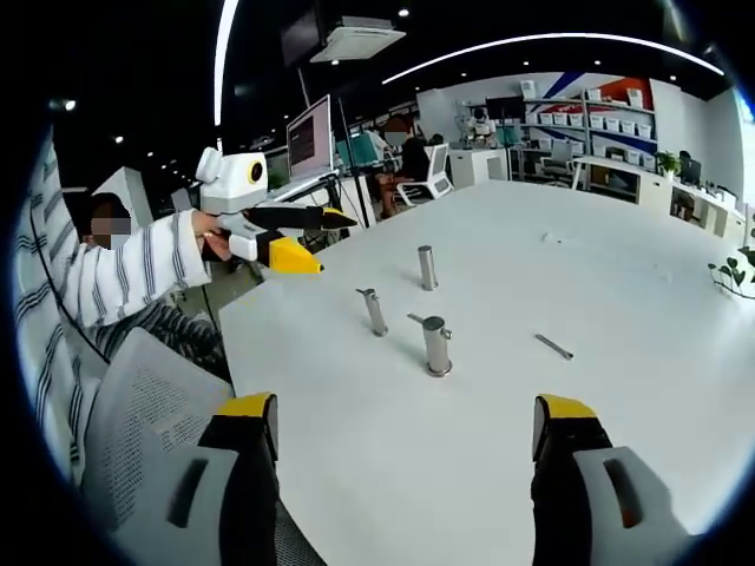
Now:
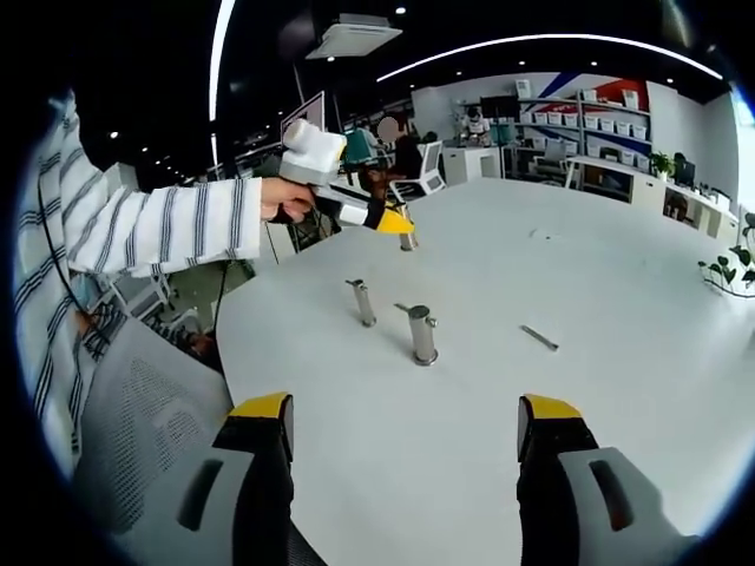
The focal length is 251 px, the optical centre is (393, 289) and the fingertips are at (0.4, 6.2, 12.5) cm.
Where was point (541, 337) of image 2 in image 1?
[556, 346]
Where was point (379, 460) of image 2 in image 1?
[391, 473]
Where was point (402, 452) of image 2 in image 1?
[415, 465]
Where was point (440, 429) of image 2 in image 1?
[454, 442]
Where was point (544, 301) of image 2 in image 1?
[557, 308]
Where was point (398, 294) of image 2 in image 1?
[410, 303]
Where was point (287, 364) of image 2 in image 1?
[295, 374]
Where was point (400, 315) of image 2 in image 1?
[413, 326]
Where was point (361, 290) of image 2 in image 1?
[372, 300]
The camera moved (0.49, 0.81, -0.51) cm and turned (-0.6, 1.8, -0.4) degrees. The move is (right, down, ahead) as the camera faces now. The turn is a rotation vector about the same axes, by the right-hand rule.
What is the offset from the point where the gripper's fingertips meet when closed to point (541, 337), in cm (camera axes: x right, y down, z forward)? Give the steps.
Match in image 1: (556, 346)
Lens distortion: too large to triangulate
Depth by eye: about 24.3 cm
Right of the camera: about 16.7 cm
Down from the camera: about 5.4 cm
Offset = (right, down, depth) - fingertips = (16.7, 5.4, 24.3) - (0.4, 6.2, 12.5) = (16.3, -0.8, 11.8) cm
Between the fingers? no
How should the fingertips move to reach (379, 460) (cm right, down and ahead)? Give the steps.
Match in image 1: (391, 473)
Lens distortion: too large to triangulate
Depth by eye: about 17.1 cm
Right of the camera: about -1.2 cm
Down from the camera: about 14.1 cm
Offset = (right, down, depth) - fingertips = (-1.2, 14.1, 17.1) - (0.4, 6.2, 12.5) = (-1.6, 7.9, 4.6) cm
Between the fingers? no
